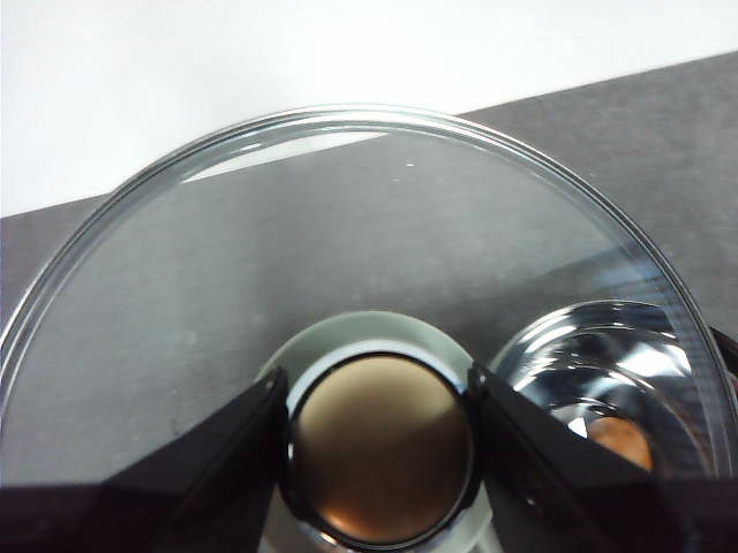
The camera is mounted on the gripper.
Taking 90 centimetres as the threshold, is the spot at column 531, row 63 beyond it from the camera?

No.

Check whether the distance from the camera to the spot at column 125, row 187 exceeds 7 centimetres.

Yes.

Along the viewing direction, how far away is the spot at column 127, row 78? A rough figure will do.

59 centimetres.

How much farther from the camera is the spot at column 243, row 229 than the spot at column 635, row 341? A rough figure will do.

18 centimetres.

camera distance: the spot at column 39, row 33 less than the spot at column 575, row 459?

No.

